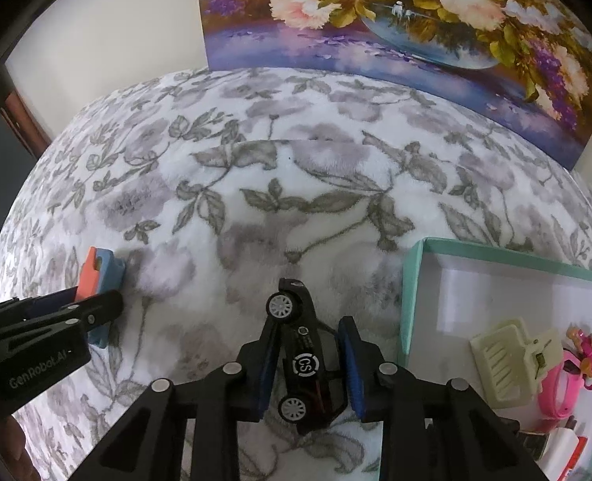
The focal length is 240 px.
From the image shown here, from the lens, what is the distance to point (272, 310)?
3.83 inches

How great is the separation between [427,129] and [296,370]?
0.756 feet

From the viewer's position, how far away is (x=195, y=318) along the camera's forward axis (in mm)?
130

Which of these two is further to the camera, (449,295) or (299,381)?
(449,295)

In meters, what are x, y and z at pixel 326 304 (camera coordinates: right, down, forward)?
(0.016, 0.035, 0.128)

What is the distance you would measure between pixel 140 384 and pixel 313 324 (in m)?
0.124

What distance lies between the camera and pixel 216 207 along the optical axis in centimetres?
16.4

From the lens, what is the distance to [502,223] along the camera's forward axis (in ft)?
0.462

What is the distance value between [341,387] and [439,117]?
26.5cm

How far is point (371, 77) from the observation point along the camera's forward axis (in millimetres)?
244

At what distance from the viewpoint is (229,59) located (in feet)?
0.899

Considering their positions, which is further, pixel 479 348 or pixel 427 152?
pixel 427 152

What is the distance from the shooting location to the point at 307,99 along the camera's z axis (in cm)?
22.0

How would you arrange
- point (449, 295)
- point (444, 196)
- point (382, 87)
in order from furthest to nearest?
point (382, 87) > point (444, 196) > point (449, 295)

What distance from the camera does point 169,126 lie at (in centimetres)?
22.8

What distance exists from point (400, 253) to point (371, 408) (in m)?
0.099

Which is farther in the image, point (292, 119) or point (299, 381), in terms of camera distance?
point (292, 119)

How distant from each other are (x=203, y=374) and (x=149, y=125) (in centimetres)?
28.8

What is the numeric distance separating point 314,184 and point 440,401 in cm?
14.7

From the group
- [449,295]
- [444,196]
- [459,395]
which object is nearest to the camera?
[459,395]

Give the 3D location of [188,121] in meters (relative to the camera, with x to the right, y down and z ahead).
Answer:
(-0.119, -0.133, 0.225)

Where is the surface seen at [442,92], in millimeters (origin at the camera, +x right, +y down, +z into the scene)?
(178, -191, 219)

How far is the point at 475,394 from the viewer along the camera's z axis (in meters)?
0.049
